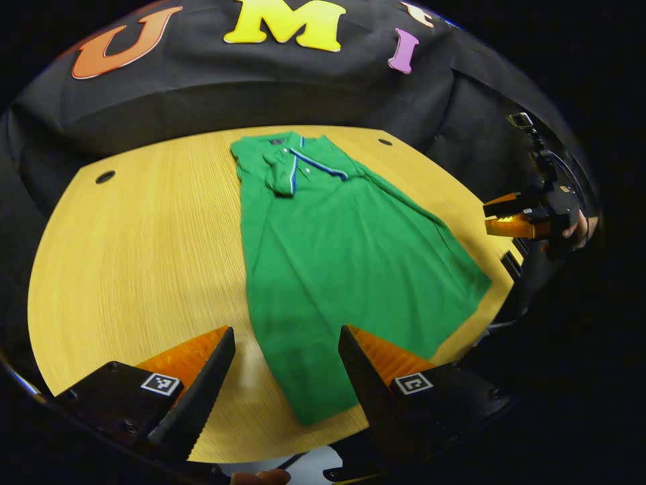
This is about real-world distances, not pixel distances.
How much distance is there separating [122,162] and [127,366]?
576 millimetres

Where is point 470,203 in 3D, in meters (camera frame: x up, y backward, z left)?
(0.125, -0.495, -0.420)

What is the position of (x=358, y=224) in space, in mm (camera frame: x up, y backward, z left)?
(29, -310, -52)

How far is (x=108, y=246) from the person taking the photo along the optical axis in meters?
0.188

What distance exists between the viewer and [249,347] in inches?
6.76

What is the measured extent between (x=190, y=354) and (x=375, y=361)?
101 mm

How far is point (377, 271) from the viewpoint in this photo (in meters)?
0.262

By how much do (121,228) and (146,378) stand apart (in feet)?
0.973

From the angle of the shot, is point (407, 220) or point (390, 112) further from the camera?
point (390, 112)

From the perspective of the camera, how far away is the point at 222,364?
0.099 meters

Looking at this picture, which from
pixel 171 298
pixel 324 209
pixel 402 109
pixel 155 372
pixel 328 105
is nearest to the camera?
pixel 155 372

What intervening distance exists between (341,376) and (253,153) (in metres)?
0.438

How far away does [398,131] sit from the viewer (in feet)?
2.542

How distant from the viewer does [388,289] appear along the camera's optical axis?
24.7cm

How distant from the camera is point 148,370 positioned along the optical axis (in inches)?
2.34

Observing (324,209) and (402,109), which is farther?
(402,109)

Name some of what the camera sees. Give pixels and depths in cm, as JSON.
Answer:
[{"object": "wooden table", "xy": [128, 269], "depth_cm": 18.1}, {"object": "green polo shirt", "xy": [330, 269], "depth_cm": 25.0}]

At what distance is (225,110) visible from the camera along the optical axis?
43.5 cm
